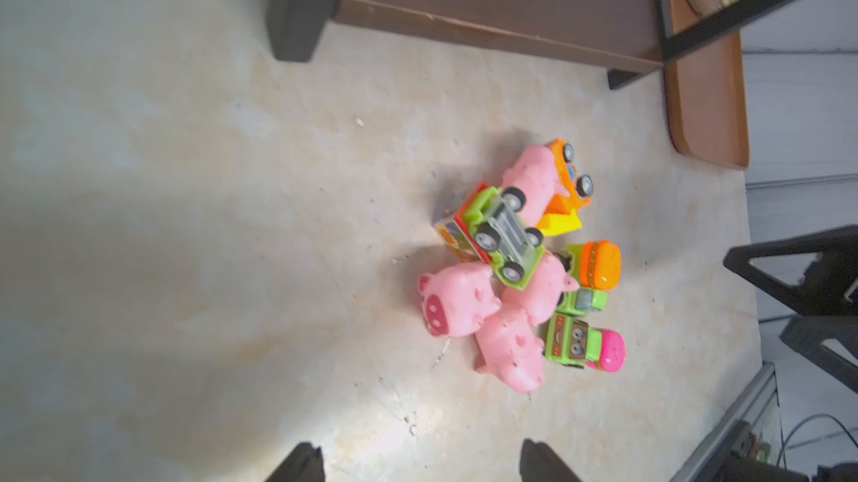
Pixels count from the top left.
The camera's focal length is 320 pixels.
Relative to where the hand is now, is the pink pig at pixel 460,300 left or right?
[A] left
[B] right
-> B
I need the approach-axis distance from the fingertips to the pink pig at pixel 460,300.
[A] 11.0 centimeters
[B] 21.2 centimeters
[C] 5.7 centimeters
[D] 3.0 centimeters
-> C
